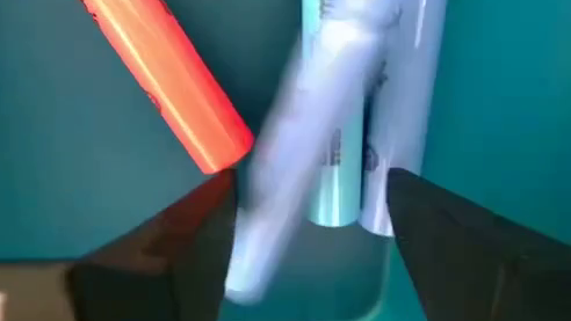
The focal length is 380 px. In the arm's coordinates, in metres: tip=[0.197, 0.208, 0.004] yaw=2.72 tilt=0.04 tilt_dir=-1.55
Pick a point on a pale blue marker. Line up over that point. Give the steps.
Pale blue marker: pixel (342, 85)
Going straight down, the gripper lands at: (316, 187)
Offset right in the image: about 0.006 m
Offset up in the image: about 0.031 m
Image right, in the arm's axes = (cos(yaw), sin(yaw)) = (cos(2.72), sin(2.72)) = (-0.912, 0.409)
Image up, in the arm's axes = (-sin(yaw), cos(yaw)) = (-0.409, -0.912)
Move = offset right * image right + offset up * image up = 0.006 * (-0.912, 0.409) + 0.031 * (-0.409, -0.912) = (-0.018, -0.026) m
Goal = tip + move = (0.197, 0.208) + (-0.018, -0.026) = (0.179, 0.182) m
Length of the move = sqrt((-0.018)^2 + (-0.026)^2) = 0.032 m
Lined up before moving (within 0.02 m)? 0.032 >= 0.02, so no
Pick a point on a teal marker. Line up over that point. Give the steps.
Teal marker: pixel (341, 184)
Going straight down, the gripper lands at: (316, 187)
Offset right in the image: about 0.008 m
Offset up in the image: about 0.000 m
Image right, in the arm's axes = (cos(yaw), sin(yaw)) = (cos(2.72), sin(2.72)) = (-0.912, 0.409)
Image up, in the arm's axes = (-sin(yaw), cos(yaw)) = (-0.409, -0.912)
Move = offset right * image right + offset up * image up = 0.008 * (-0.912, 0.409) + 0.000 * (-0.409, -0.912) = (-0.007, 0.003) m
Goal = tip + move = (0.197, 0.208) + (-0.007, 0.003) = (0.190, 0.211) m
Length of the move = sqrt((-0.007)^2 + 0.003^2) = 0.008 m
Lined up before moving (within 0.02 m)? 0.008 < 0.02, so yes
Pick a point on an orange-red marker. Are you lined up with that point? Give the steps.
Orange-red marker: pixel (134, 44)
Going straight down, the gripper lands at: (316, 187)
Offset right in the image: about -0.046 m
Offset up in the image: about 0.042 m
Image right, in the arm's axes = (cos(yaw), sin(yaw)) = (cos(2.72), sin(2.72)) = (-0.912, 0.409)
Image up, in the arm's axes = (-sin(yaw), cos(yaw)) = (-0.409, -0.912)
Move = offset right * image right + offset up * image up = -0.046 * (-0.912, 0.409) + 0.042 * (-0.409, -0.912) = (0.025, -0.057) m
Goal = tip + move = (0.197, 0.208) + (0.025, -0.057) = (0.222, 0.151) m
Length of the move = sqrt(0.025^2 + (-0.057)^2) = 0.062 m
Lined up (within 0.02 m)? 0.062 >= 0.02, so no
